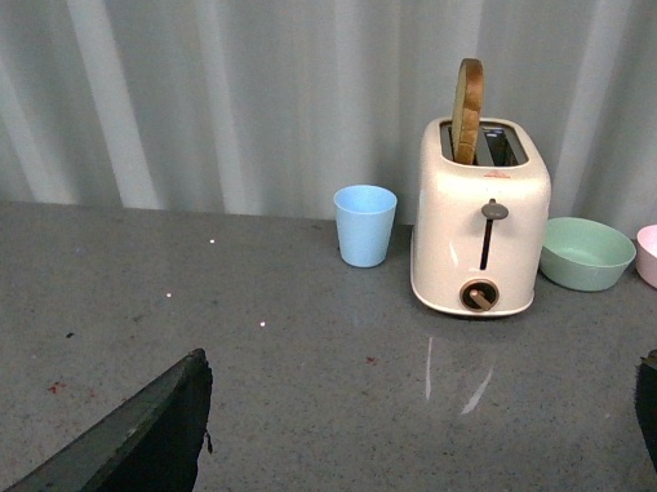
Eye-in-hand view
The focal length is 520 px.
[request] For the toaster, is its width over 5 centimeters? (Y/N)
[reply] Y
